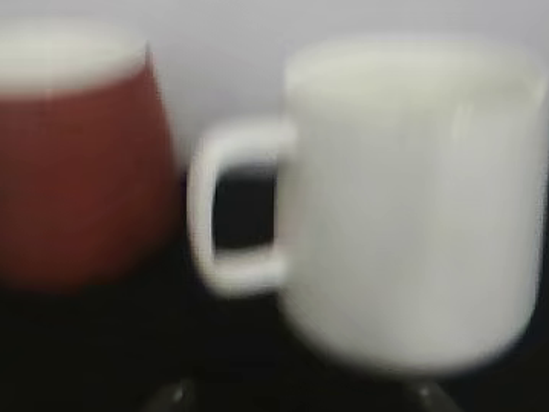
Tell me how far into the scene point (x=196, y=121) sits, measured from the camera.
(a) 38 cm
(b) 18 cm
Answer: (a)
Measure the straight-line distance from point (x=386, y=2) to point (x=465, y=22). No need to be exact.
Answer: 4 cm
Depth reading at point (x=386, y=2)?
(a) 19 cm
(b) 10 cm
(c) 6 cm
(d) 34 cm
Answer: (d)
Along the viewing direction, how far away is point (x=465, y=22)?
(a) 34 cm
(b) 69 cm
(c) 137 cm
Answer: (a)
